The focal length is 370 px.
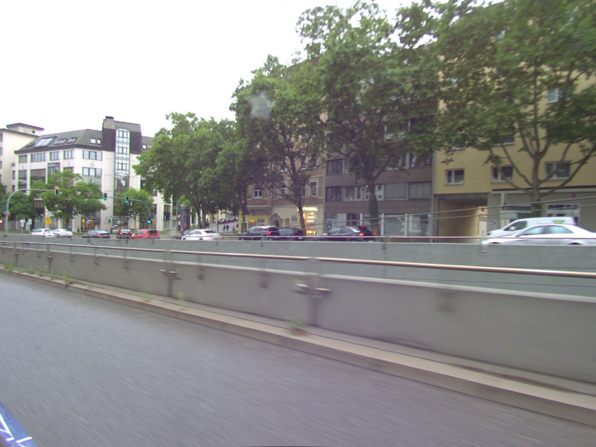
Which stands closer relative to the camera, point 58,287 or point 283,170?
point 58,287

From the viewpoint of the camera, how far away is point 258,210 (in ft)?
162

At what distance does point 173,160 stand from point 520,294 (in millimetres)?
39317

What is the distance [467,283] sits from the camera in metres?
12.3

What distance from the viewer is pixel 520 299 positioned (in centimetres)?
1138

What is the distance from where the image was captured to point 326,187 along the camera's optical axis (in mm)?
43007

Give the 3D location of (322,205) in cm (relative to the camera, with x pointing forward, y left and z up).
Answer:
(4339, -284, 204)

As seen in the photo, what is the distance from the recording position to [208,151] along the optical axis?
38787mm

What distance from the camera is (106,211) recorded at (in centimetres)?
7276

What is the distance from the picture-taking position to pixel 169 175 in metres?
45.4

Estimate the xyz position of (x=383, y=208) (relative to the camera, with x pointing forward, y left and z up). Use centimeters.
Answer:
(3813, -872, 153)

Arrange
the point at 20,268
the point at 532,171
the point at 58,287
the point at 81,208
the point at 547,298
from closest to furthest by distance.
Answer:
the point at 58,287 → the point at 547,298 → the point at 20,268 → the point at 532,171 → the point at 81,208

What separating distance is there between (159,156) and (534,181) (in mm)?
37150

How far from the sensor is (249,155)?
33.3m

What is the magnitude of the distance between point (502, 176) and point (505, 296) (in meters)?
23.0

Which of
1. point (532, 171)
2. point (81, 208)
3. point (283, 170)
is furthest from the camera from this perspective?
point (81, 208)

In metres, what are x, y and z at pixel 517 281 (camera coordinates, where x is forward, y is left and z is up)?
(11.43, -6.64, -1.71)

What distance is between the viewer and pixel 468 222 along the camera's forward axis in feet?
134

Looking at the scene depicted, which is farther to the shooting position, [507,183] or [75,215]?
[75,215]

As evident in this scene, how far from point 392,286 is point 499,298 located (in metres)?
3.56

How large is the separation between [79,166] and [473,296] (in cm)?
8577

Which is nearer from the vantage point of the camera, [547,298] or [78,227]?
[547,298]

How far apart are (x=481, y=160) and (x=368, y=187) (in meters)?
9.74
